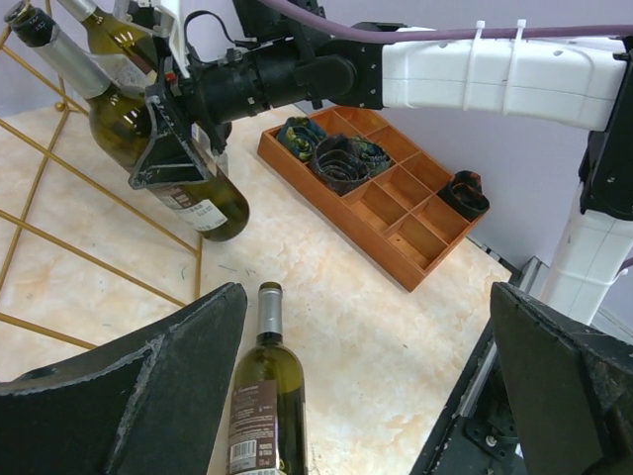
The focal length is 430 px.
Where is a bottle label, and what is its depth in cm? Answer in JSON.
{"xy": [252, 429], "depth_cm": 38.7}
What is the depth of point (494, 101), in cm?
34.2
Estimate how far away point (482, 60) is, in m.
0.328
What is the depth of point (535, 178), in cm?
75.2
